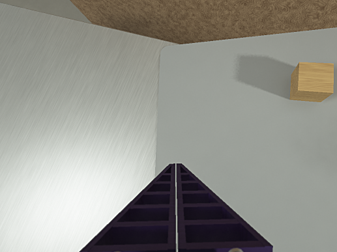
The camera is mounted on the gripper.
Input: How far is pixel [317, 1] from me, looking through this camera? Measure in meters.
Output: 0.398 meters
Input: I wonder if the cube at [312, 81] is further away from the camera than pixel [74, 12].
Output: No
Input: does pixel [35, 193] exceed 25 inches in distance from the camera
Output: No
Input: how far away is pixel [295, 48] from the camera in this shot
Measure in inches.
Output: 11.4 inches
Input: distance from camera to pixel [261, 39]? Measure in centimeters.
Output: 30.5 centimeters
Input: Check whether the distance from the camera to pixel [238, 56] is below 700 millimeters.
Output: Yes
